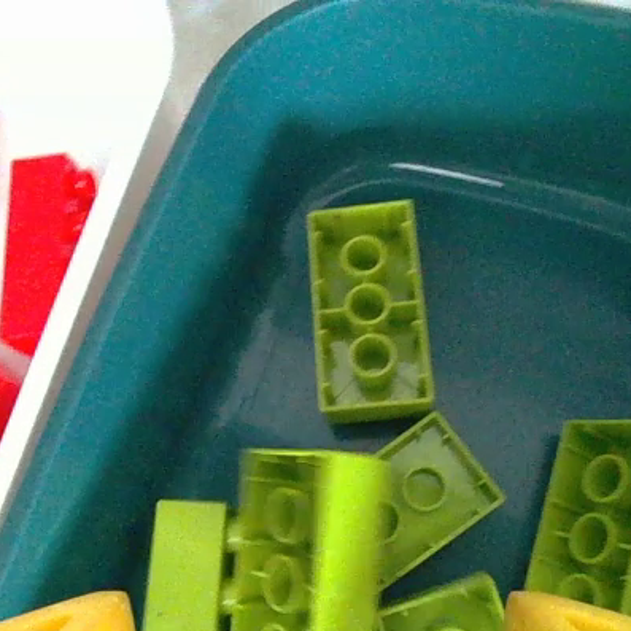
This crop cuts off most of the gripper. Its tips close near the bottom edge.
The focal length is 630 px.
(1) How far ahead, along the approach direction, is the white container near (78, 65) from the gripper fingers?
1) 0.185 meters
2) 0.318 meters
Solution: 1)
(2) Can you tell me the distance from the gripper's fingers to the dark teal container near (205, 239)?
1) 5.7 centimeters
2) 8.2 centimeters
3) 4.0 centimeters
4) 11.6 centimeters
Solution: 4)
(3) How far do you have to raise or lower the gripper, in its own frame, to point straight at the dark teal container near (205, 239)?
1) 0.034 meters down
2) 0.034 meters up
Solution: 2)
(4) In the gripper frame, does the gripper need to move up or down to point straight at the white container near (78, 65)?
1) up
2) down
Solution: 1)
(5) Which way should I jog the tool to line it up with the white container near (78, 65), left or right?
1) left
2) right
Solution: 1)
